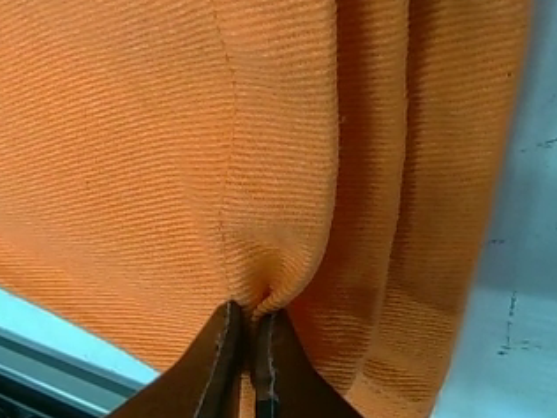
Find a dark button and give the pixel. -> I'd need a view that shows the dark button, and this one doesn't.
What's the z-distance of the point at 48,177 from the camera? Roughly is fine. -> 0.17 m
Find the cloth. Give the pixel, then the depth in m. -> 34,34, 0.14 m
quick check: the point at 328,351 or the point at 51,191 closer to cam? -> the point at 328,351
